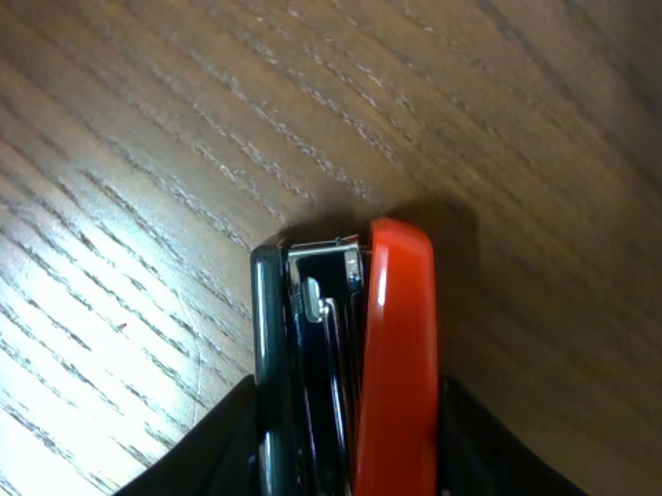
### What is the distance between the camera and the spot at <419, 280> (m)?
0.08

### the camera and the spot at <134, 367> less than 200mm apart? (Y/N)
Y

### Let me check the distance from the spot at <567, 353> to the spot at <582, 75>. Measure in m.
0.06

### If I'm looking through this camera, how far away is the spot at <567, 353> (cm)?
10

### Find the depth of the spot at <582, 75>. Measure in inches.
3

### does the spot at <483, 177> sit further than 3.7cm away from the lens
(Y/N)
Y

